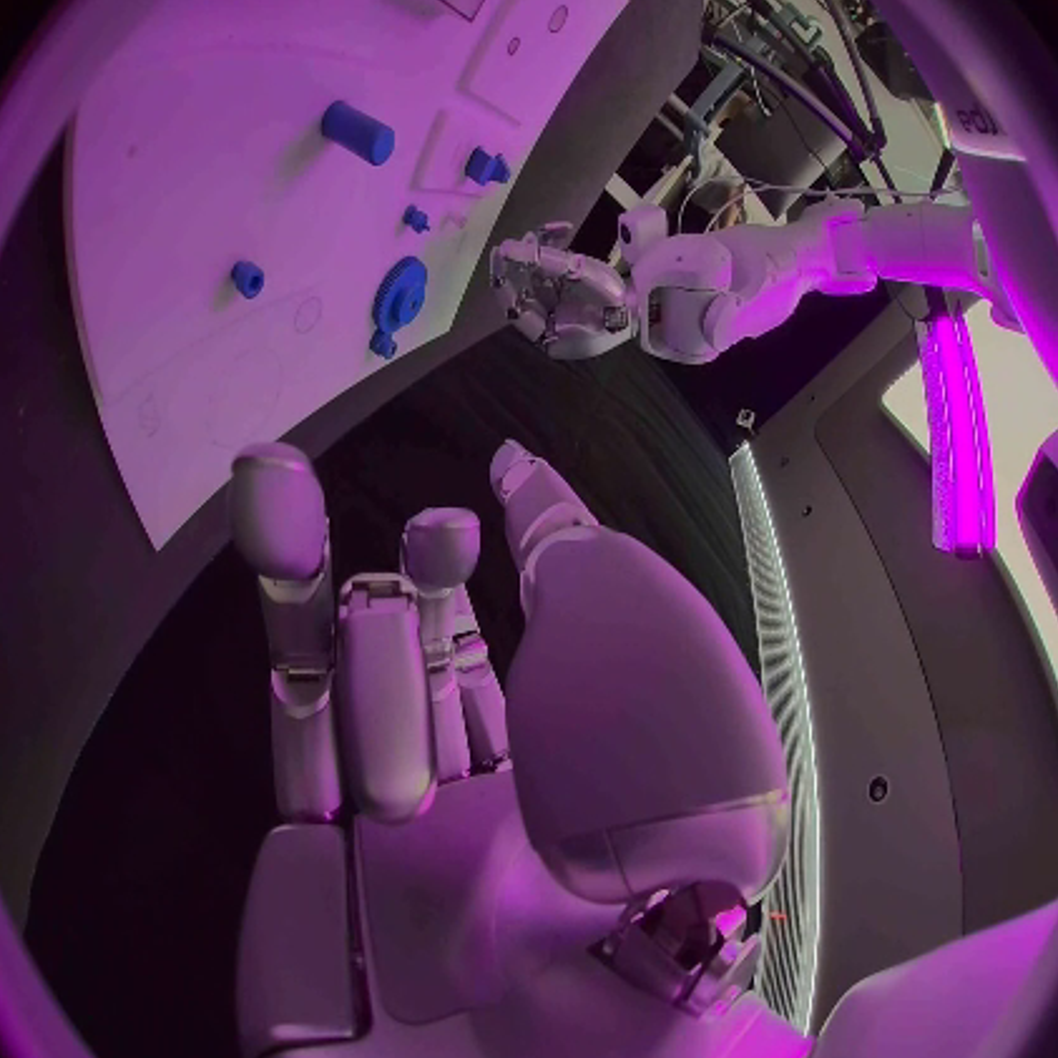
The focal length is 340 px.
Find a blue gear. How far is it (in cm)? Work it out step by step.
Pixel: (403, 295)
Endpoints: (374, 349), (418, 262)
Span in the image = √((418 - 374)² + (349 - 262)²) = 97 px
Physical span ≈ 7.4 cm
Distance from the camera = focal length · physical span / span in the image = 340 · 7.4 / 97 = 25.9 cm
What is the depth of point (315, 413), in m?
0.275
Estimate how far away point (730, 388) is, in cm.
216.2
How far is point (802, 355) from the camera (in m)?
1.933
